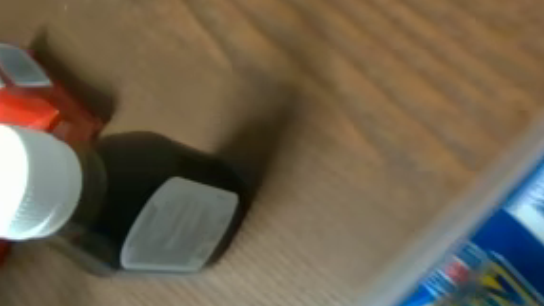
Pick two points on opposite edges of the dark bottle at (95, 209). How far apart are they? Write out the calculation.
Physical size ≈ 4.3 cm
Opposite edges: (92, 270), (99, 139)
Size in pixels = √((99 − 92)² + (270 − 139)²) = 131 px
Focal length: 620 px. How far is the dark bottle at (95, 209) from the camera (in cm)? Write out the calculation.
Depth = focal length × physical size ÷ size in pixels = 620 × 4.3 ÷ 131 = 20.4 cm
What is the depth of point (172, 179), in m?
0.205
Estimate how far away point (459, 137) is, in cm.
23.6
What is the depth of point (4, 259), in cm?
29.0
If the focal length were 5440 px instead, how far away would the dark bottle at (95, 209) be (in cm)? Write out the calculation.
Depth = focal length × physical size ÷ size in pixels = 5440 × 4.3 ÷ 131 = 178.6 cm
